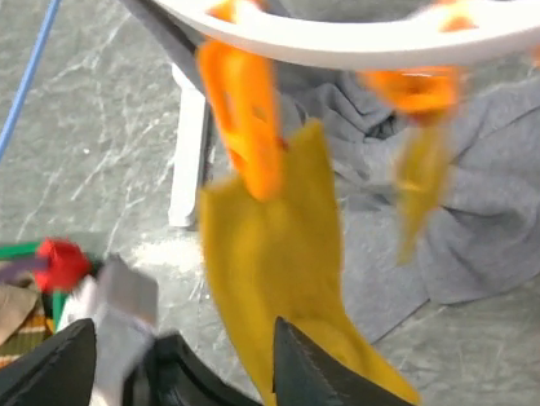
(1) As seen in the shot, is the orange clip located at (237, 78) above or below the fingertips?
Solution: above
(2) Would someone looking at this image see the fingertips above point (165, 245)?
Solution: no
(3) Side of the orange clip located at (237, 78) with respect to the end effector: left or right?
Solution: right
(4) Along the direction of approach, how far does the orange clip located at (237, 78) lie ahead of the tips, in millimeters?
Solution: 66
